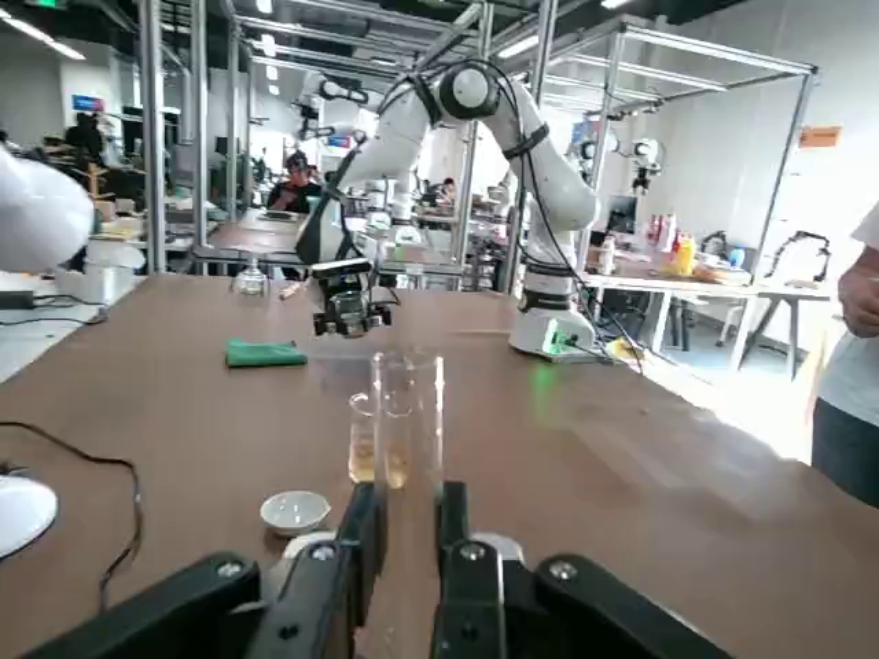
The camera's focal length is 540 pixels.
width of the white dish at (x=291, y=514): 6.6 cm
